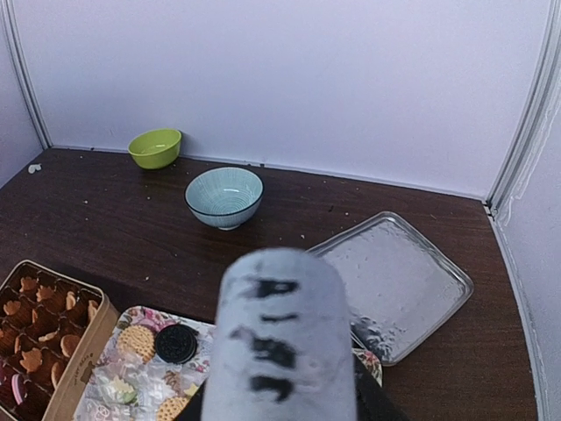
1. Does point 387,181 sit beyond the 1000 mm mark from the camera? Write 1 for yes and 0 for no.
0
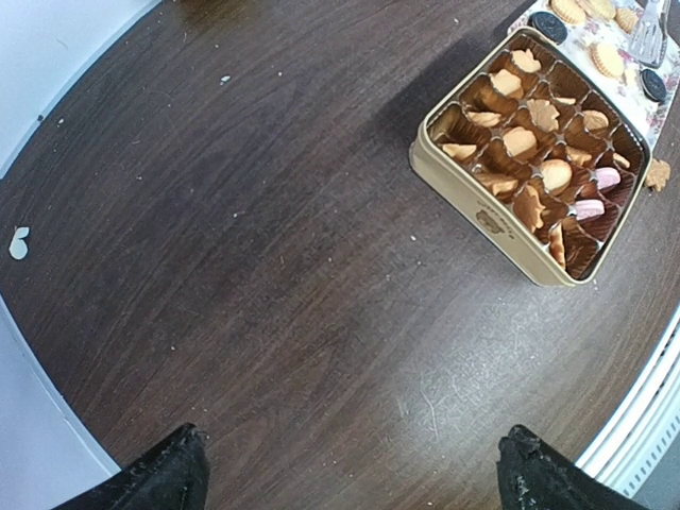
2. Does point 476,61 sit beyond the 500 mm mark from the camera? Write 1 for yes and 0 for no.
0
